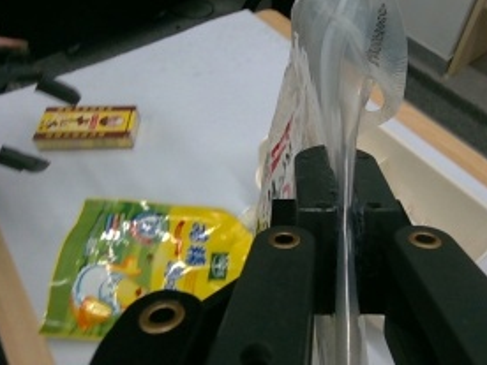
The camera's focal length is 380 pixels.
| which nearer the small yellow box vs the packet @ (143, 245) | the packet |
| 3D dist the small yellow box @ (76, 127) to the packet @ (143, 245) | 20.7 cm |
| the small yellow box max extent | 12.6 cm |
